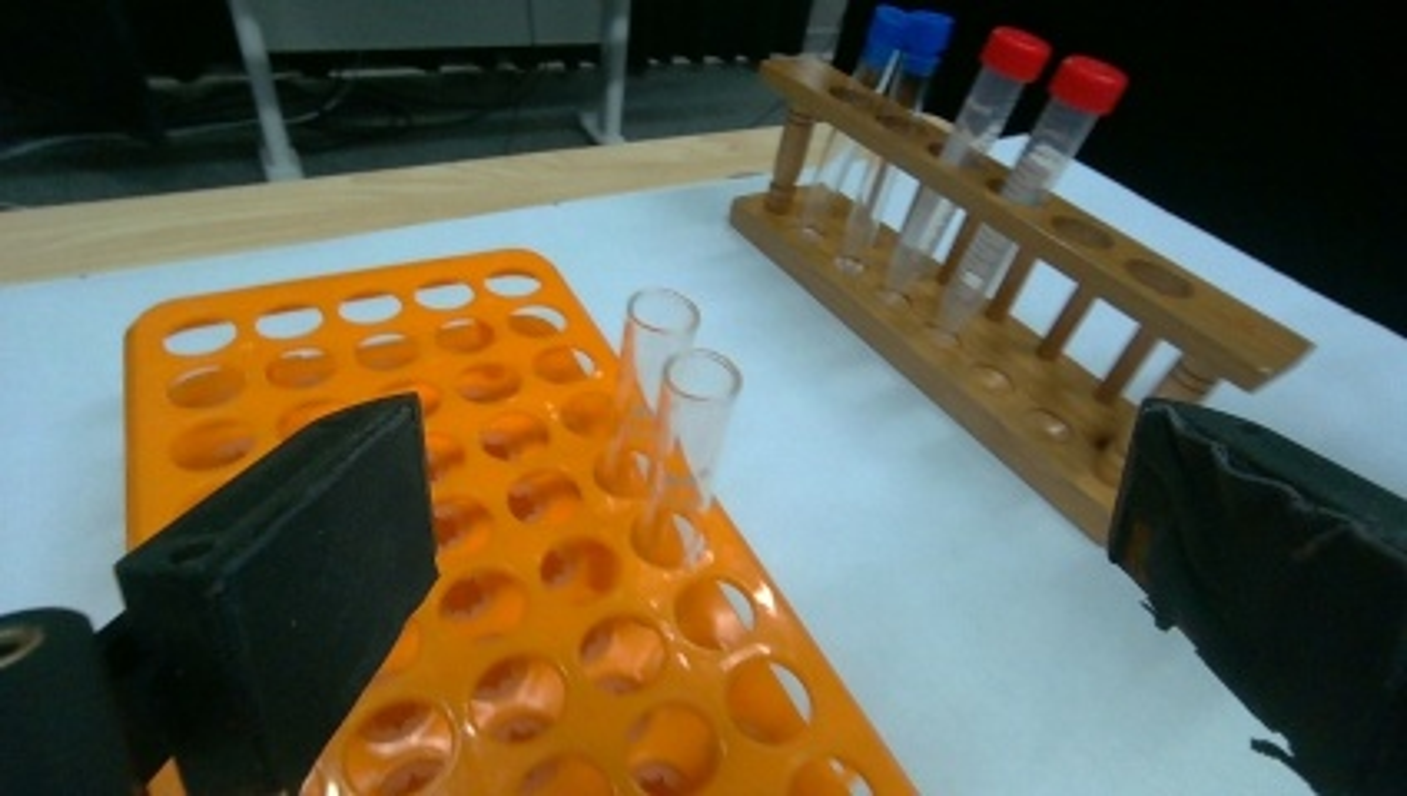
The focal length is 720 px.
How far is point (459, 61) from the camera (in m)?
2.006
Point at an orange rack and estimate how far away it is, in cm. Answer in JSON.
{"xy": [598, 671], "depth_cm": 15.1}
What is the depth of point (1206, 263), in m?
0.447
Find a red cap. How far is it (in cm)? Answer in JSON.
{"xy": [1086, 84], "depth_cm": 23.4}
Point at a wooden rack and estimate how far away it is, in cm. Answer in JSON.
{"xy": [1046, 412], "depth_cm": 28.8}
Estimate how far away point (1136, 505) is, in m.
0.082
